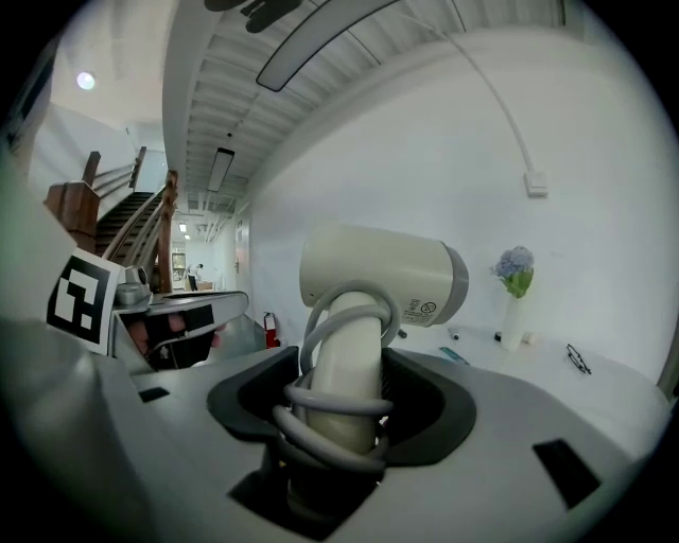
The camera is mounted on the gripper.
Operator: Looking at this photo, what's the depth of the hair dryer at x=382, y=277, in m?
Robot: About 0.10 meters
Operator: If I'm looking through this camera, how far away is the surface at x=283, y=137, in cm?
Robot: About 162 centimeters
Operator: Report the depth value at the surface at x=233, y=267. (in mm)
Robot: About 3482 millimeters
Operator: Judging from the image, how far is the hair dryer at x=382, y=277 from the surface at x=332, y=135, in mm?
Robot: About 1418 millimeters
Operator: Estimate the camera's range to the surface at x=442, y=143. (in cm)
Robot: About 55 centimeters
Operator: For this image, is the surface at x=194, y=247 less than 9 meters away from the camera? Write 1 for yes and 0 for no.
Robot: 1
